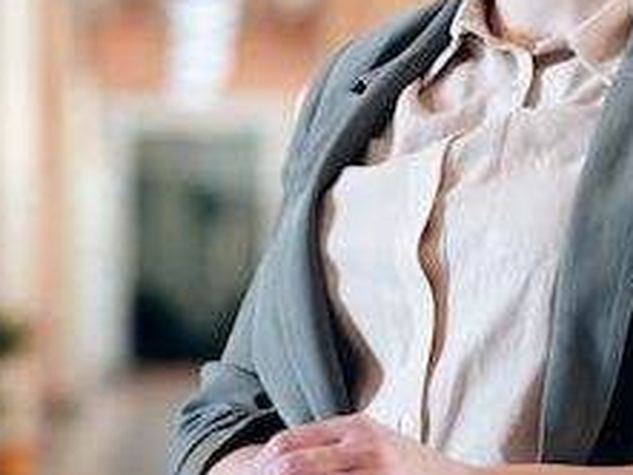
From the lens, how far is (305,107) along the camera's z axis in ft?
7.07

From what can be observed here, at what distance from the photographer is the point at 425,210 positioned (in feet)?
6.23

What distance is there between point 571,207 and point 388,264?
15 cm

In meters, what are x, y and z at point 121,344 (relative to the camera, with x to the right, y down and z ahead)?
(-1.90, 1.05, 29.11)

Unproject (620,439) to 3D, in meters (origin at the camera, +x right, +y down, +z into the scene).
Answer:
(0.19, 0.12, 1.82)

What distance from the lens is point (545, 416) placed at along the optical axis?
70.5 inches

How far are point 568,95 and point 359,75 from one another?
20cm

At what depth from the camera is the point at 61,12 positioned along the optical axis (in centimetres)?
2309

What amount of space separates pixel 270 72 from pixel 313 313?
90.9ft

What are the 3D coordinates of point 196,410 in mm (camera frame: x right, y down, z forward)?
(-83, 119, 2048)

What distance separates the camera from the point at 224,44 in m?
29.4

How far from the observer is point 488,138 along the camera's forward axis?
191cm

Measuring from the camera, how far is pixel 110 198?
28.3 m

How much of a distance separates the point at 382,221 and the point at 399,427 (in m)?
0.14

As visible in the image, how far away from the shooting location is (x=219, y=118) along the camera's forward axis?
2916 centimetres

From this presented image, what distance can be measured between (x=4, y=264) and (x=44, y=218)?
3.94 m

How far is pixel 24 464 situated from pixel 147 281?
1567 cm

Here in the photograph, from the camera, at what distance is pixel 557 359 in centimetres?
179
